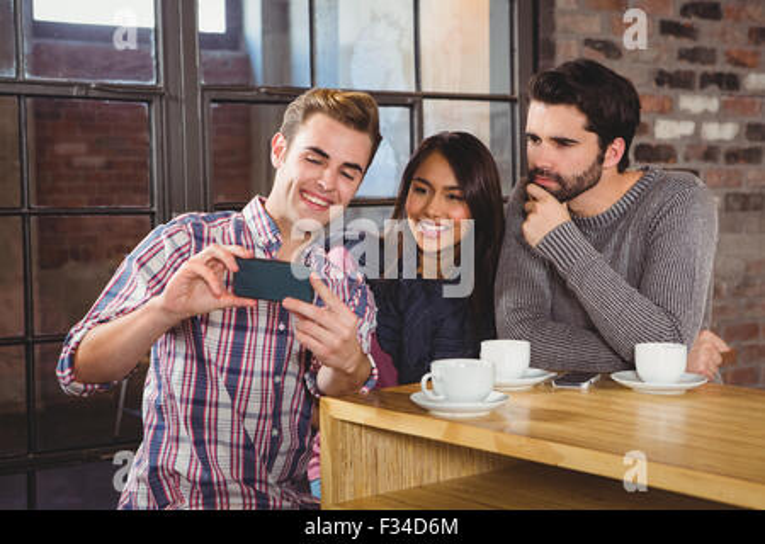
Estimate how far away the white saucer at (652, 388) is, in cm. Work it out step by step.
Edges: (611, 379), (705, 383)
Actual size parallel to the image plane ≈ 14.6 cm
Size in pixels = sqrt((705 - 611)^2 + (383 - 379)^2) = 94 px
Focal length ≈ 940 px
Depth = focal length * actual size / size in pixels = 940 * 14.6 / 94 = 146.0 cm
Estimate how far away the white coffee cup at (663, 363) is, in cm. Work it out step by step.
Edges: (634, 362), (686, 362)
Actual size parallel to the image plane ≈ 8.1 cm
Size in pixels = 686 - 634 = 52 px
Depth = focal length * actual size / size in pixels = 940 * 8.1 / 52 = 146.4 cm
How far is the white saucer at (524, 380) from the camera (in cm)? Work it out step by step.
Edges: (494, 387), (556, 374)
Actual size parallel to the image plane ≈ 9.8 cm
Size in pixels = sqrt((556 - 494)^2 + (387 - 374)^2) = 63 px
Depth = focal length * actual size / size in pixels = 940 * 9.8 / 63 = 146.2 cm
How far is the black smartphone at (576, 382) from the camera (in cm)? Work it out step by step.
Edges: (552, 379), (596, 381)
Actual size parallel to the image plane ≈ 7.1 cm
Size in pixels = sqrt((596 - 552)^2 + (381 - 379)^2) = 44 px
Depth = focal length * actual size / size in pixels = 940 * 7.1 / 44 = 151.7 cm
